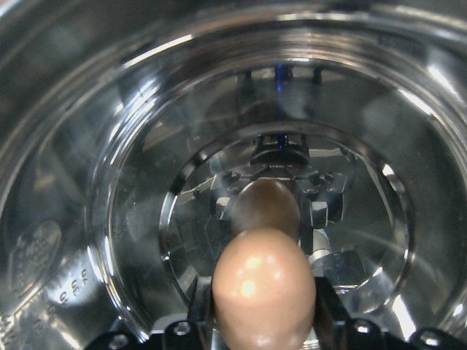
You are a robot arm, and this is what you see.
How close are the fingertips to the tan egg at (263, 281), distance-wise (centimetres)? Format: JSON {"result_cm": 3.8}
